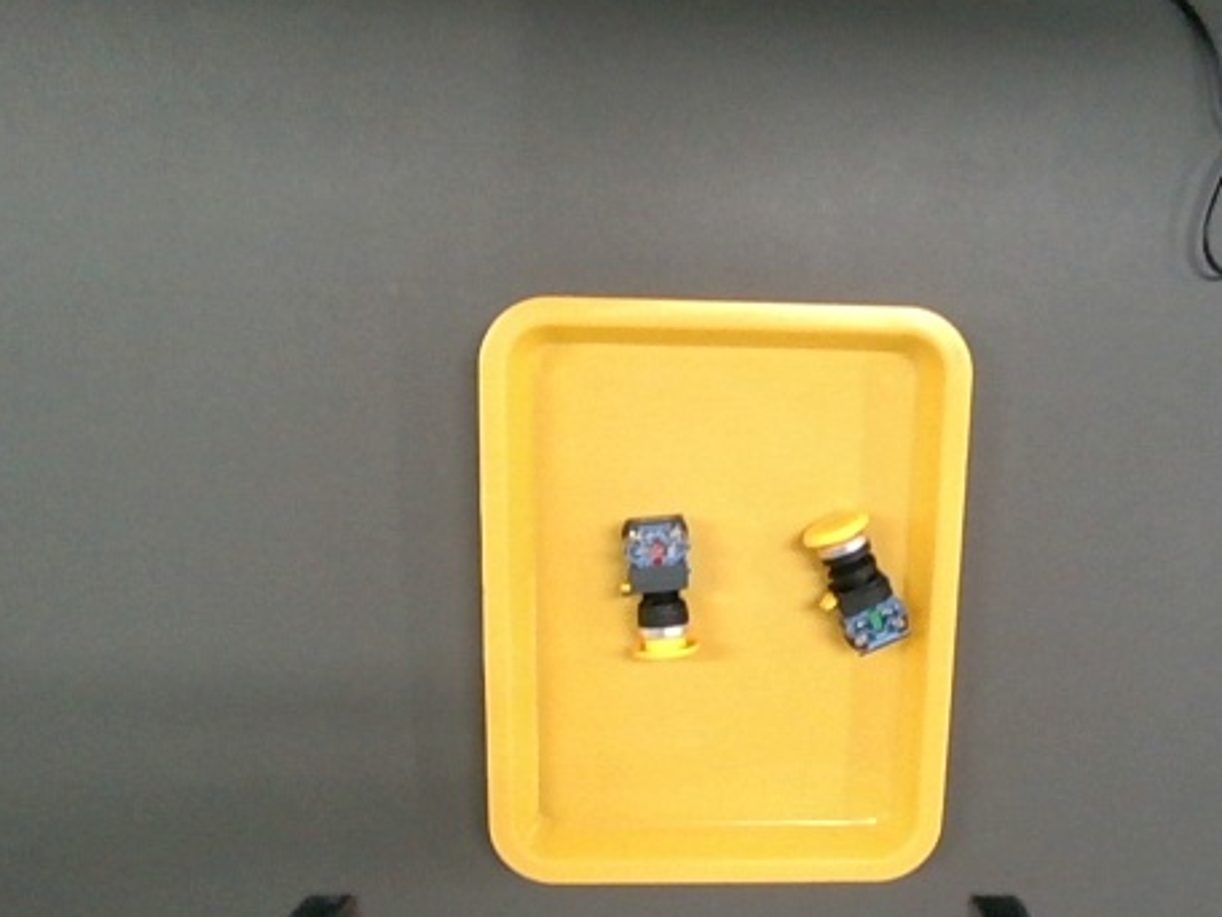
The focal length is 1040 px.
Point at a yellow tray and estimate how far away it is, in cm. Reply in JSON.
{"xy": [767, 757], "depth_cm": 62.9}
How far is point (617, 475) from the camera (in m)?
0.591
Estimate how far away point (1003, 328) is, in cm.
58.7
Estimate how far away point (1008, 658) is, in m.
0.625
